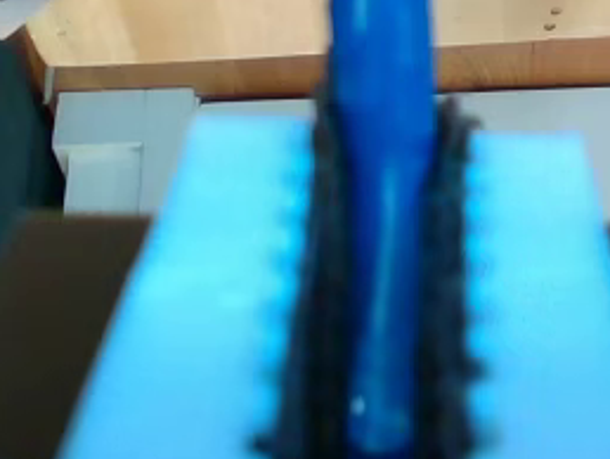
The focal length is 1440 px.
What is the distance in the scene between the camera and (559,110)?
2.091 m

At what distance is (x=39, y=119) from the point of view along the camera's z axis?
1961 mm

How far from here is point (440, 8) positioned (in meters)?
0.663

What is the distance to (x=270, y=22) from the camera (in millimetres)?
667

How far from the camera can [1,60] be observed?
1.801 meters

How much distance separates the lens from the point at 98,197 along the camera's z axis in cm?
201.1

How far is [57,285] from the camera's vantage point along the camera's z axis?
0.291 ft
